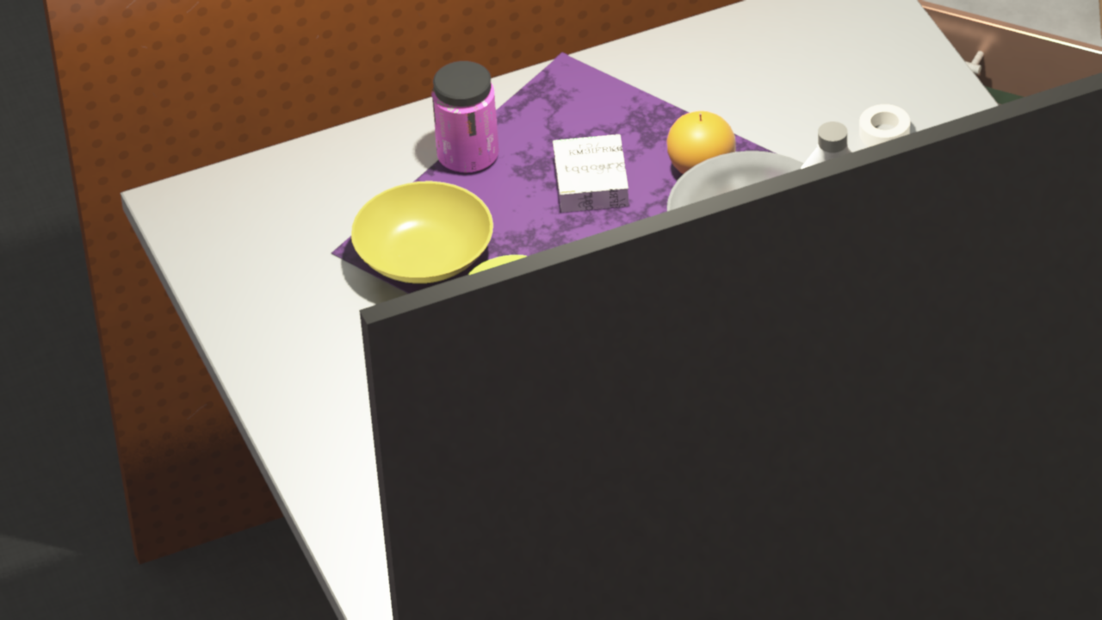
How far back from the lens is the jar near (x=465, y=117)? In m, please. Digits only.
Answer: 4.74
Range to the bowl near (x=422, y=231)? In m, please. Digits only.
Answer: 4.73
distance camera the box near (x=591, y=173)
In m, please. Digits only.
Answer: 4.75
